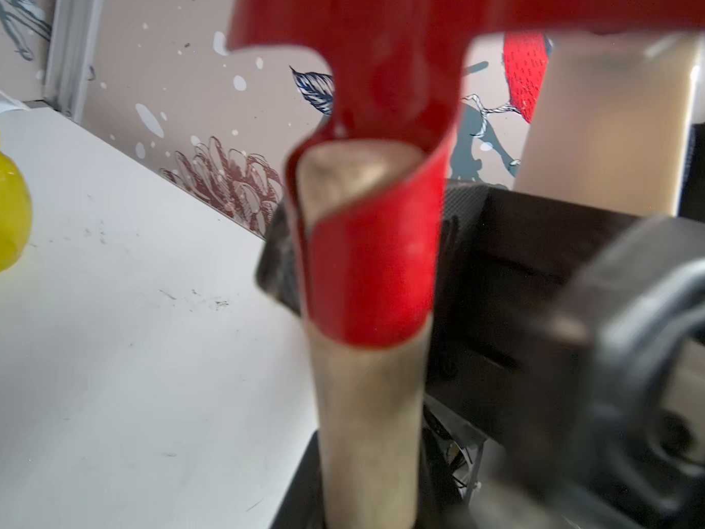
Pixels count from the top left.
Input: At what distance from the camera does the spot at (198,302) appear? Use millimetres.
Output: Roughly 487 millimetres.
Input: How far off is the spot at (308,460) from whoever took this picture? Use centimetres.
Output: Roughly 8.3 centimetres.
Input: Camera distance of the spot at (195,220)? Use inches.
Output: Roughly 24.0 inches.
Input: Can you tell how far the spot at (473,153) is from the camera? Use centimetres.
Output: Roughly 60.3 centimetres.
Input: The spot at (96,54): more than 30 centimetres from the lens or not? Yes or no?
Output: Yes.
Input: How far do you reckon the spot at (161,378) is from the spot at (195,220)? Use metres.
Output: Roughly 0.294 metres.
